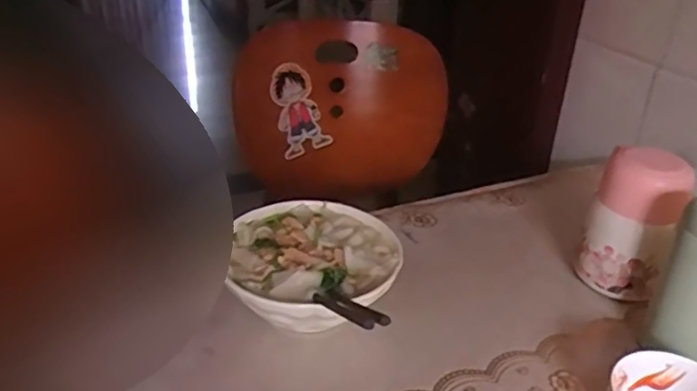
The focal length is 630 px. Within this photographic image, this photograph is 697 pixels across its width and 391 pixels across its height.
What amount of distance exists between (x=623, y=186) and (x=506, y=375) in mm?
223

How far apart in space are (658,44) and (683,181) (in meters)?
0.451

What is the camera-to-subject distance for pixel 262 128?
1.179 metres

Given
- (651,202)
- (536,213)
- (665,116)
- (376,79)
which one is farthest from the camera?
(376,79)

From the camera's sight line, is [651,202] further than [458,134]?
No

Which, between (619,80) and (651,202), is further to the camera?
(619,80)

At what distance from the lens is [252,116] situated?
3.794ft

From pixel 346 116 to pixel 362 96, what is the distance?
0.169ft

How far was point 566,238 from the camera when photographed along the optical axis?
786 mm

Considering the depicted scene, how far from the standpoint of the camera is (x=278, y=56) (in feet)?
3.700

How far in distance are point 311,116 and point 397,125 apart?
0.173 metres

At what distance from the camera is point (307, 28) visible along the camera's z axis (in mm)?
1133

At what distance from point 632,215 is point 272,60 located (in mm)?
718

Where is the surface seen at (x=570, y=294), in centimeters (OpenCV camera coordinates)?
(24.7, 11.1, 69.3)

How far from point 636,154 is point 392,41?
2.115ft

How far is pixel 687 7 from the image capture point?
3.072 feet

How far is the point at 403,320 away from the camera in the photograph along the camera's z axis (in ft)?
2.078

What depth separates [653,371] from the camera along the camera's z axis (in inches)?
21.13

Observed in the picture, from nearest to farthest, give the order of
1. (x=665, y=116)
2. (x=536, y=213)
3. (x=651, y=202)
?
(x=651, y=202)
(x=536, y=213)
(x=665, y=116)

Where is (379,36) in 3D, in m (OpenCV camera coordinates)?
(0.059, -0.301, 1.181)

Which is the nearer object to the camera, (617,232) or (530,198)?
(617,232)

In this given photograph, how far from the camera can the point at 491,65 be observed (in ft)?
4.195

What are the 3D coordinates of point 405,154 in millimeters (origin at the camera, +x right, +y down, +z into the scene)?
(117, -83, 1277)
